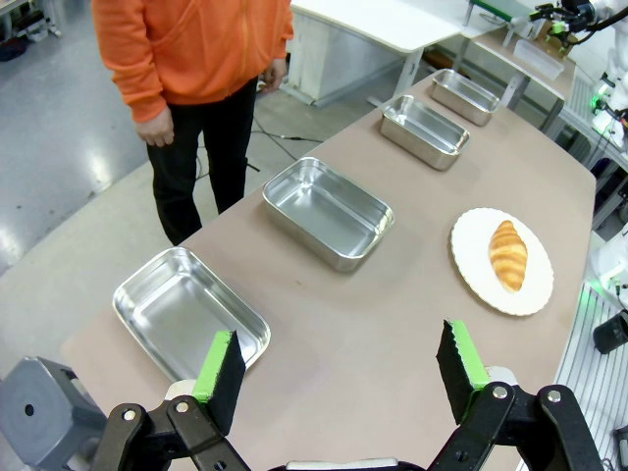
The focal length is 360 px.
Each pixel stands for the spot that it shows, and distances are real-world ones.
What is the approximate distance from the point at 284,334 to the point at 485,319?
0.315m

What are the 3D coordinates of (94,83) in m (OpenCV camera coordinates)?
(-1.604, -1.147, 2.082)

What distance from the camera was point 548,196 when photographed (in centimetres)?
71.6

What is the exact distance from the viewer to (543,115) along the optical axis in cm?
272.3

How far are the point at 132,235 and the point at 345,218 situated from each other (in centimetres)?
129.1

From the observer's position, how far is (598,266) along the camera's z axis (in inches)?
30.50

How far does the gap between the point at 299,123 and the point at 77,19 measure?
320.2 centimetres

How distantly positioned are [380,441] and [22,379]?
949 millimetres

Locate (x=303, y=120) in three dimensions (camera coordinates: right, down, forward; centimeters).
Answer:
(-6.3, -73.7, 209.6)

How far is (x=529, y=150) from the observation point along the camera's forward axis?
81.1cm

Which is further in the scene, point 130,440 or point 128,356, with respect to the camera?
point 128,356

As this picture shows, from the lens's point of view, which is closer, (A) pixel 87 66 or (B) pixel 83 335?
(B) pixel 83 335

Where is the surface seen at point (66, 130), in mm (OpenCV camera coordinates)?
(-1557, -690, 1784)

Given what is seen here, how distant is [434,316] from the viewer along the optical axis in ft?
1.652

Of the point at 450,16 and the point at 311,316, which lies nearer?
the point at 311,316

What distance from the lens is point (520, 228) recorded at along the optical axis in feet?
2.030

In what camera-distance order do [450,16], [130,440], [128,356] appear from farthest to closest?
[450,16] → [128,356] → [130,440]

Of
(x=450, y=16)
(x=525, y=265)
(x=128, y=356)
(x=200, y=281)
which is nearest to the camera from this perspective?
(x=128, y=356)

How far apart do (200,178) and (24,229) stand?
1002 mm

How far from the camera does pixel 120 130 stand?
183.5 centimetres

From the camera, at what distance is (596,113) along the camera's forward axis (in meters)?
1.227

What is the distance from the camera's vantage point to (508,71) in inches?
107.02

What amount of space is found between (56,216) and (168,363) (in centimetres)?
156.8
